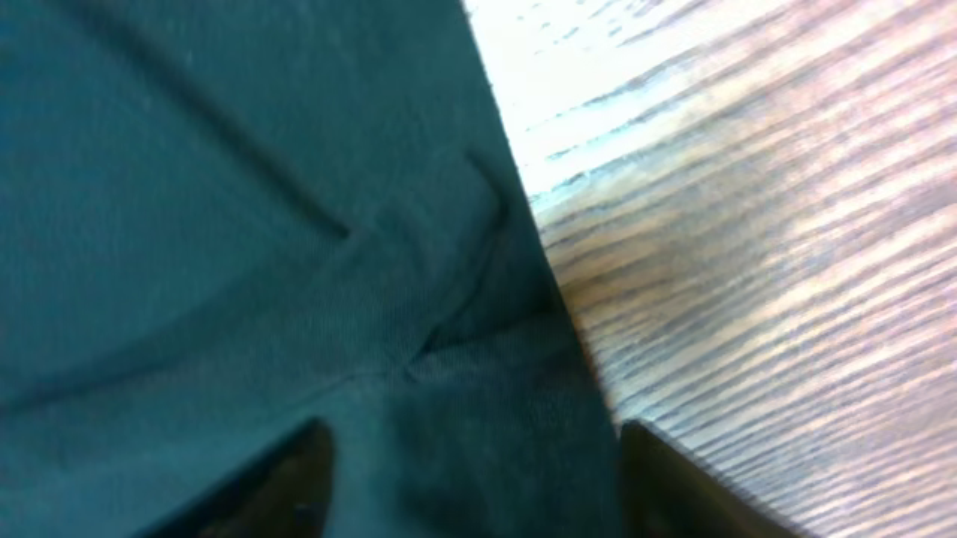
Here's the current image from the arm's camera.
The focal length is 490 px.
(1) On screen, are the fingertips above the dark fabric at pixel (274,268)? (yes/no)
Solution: No.
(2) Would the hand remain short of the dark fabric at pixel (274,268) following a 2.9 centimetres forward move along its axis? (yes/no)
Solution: yes
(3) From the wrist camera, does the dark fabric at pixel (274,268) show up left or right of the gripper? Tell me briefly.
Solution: I'm going with left.
